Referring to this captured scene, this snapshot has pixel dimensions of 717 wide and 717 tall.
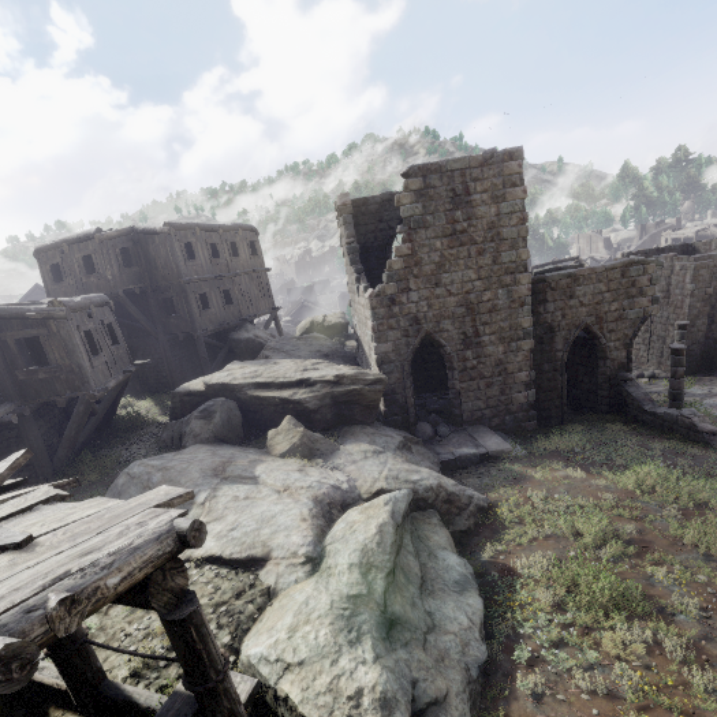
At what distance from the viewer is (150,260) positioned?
908 inches

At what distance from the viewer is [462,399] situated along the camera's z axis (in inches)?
680

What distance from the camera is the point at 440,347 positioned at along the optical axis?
55.3 feet

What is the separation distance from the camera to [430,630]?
720 centimetres

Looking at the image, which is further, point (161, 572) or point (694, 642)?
point (694, 642)

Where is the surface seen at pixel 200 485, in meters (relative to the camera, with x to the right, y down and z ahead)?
(-3.91, 3.14, 10.33)

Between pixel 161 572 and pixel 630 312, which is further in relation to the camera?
pixel 630 312

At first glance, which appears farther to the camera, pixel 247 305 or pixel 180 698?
pixel 247 305

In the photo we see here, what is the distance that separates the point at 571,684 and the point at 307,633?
13.3 feet

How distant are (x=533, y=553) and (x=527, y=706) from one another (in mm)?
3785

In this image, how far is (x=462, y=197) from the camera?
625 inches

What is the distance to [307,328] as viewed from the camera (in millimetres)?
34539

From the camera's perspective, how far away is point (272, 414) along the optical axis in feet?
49.7

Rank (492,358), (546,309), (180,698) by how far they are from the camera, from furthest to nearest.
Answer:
(546,309)
(492,358)
(180,698)

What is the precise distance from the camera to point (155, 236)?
896 inches

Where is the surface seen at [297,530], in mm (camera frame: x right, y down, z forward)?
(-1194, 3333, 8158)

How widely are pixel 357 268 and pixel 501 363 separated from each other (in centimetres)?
699

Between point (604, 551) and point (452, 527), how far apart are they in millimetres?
3283

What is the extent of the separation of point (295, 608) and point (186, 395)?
37.5 ft

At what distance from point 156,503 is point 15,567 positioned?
60.6 inches

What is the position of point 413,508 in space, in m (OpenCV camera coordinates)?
(1.36, 3.80, 10.85)

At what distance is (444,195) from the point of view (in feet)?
51.8

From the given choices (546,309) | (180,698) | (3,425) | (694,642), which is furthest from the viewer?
(546,309)
